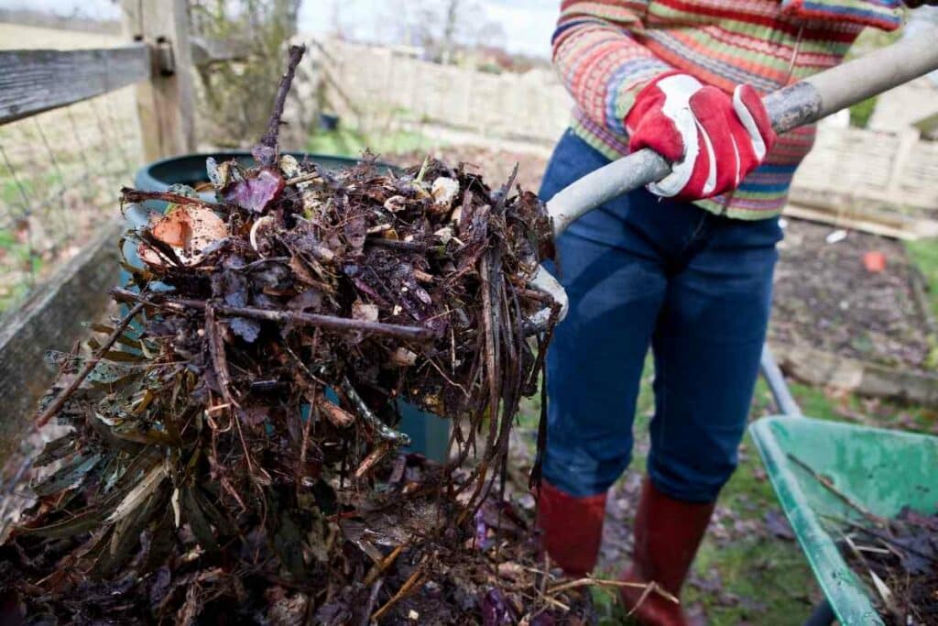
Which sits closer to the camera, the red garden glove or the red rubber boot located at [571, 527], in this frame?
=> red garden glove
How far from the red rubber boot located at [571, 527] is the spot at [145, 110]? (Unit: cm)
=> 96.1
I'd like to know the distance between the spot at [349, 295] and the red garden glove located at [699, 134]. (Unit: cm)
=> 36.8
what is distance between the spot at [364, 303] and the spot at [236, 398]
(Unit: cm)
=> 10.8
